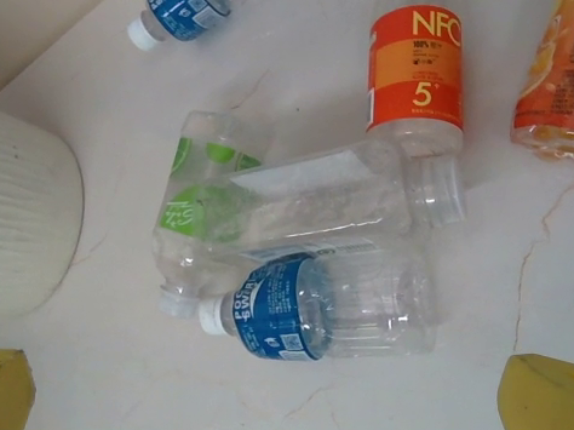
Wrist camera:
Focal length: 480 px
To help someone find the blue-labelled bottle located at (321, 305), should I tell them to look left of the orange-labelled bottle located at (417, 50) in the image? yes
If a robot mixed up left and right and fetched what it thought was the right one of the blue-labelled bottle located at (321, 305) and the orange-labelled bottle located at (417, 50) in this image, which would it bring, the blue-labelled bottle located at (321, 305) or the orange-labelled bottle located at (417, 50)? the blue-labelled bottle
